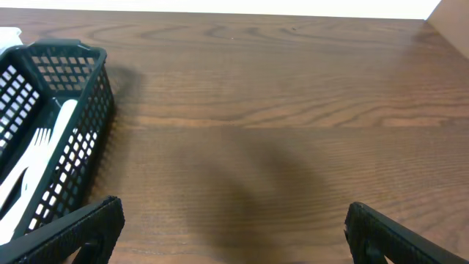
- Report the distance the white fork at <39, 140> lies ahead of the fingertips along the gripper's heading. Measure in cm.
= 20
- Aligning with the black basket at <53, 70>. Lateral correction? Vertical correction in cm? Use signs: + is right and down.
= [-26, -1]
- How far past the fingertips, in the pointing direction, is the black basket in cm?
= 27
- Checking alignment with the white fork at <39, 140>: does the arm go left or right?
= left
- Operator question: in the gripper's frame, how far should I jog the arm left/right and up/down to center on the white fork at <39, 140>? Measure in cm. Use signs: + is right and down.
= [-25, 7]
